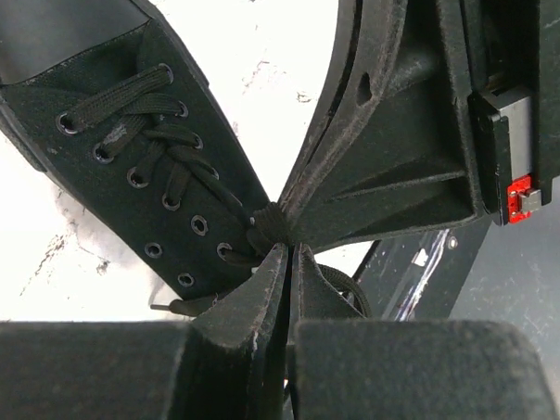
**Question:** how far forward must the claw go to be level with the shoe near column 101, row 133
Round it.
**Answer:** 4 cm along the approach axis.

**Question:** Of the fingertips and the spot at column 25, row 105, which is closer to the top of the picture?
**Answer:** The spot at column 25, row 105 is closer to the top edge than the fingertips.

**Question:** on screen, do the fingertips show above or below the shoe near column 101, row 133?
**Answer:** The fingertips appear below the shoe near column 101, row 133 in the 2D image.

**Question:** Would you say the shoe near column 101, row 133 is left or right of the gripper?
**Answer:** Looks like left.

